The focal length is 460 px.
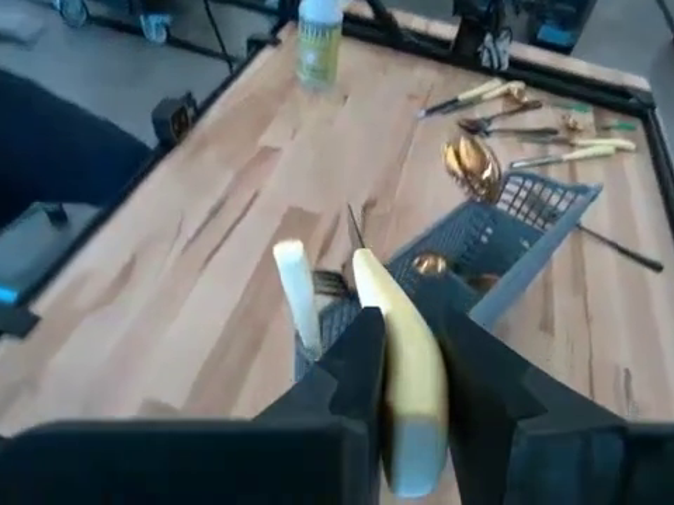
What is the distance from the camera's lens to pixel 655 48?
9.127 feet

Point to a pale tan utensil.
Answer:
[399,372]

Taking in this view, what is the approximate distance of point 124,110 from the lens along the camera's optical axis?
1.80 metres

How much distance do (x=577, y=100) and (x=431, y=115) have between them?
32.4 centimetres

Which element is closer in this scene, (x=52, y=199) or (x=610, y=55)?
(x=52, y=199)

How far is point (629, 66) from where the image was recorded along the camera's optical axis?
8.473 feet

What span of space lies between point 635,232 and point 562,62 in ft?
1.62

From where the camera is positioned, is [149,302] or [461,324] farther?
[149,302]

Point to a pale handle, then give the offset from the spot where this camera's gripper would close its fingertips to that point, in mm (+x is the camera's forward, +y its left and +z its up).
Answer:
(289, 288), offset (177, 47, -5)

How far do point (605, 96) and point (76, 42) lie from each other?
6.976 ft

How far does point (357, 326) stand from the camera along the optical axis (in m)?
0.09

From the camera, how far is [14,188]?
86.3cm

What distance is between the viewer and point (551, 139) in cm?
75.7

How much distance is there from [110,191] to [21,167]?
142 mm

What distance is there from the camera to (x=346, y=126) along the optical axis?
71.5 centimetres

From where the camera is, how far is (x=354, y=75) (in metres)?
0.81

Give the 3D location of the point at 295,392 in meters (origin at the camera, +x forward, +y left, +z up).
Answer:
(0.066, 0.006, -0.020)

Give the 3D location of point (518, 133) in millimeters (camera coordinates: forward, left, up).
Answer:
(756, -312, 203)

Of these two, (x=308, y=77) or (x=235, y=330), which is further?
(x=308, y=77)
